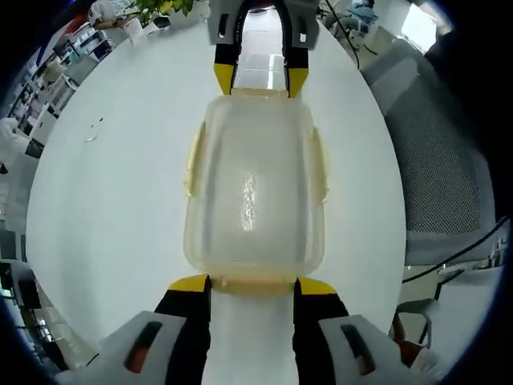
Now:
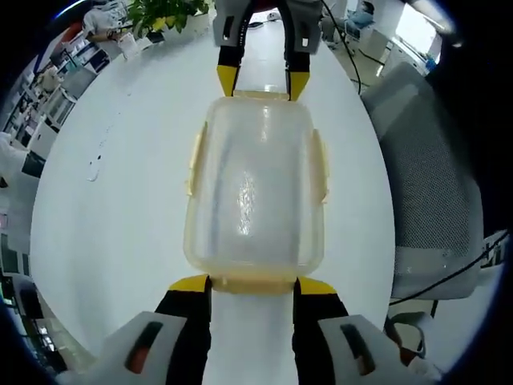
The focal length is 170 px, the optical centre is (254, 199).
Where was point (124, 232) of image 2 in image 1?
[116, 181]
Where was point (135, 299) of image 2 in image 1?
[118, 255]
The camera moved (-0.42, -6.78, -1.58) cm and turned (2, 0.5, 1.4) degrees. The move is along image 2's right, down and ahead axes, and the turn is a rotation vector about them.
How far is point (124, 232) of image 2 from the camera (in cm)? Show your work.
Match in image 1: (116, 181)
Lens distortion: too large to triangulate
Estimated depth ≈ 21.1 cm
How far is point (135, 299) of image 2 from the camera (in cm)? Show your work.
Match in image 1: (118, 255)
Lens distortion: too large to triangulate
Estimated depth ≈ 18.1 cm
